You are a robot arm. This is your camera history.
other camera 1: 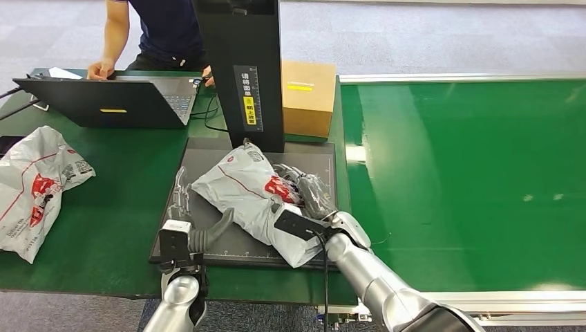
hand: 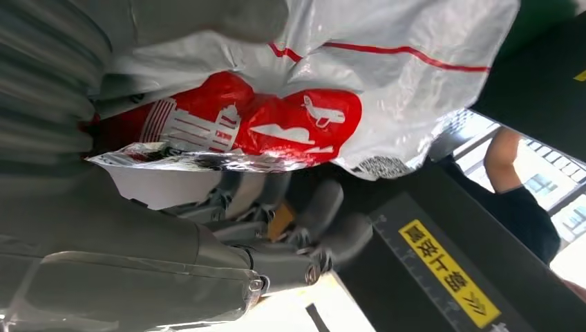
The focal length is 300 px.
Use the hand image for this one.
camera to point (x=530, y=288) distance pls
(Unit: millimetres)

256mm

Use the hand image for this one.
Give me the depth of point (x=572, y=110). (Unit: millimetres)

261mm

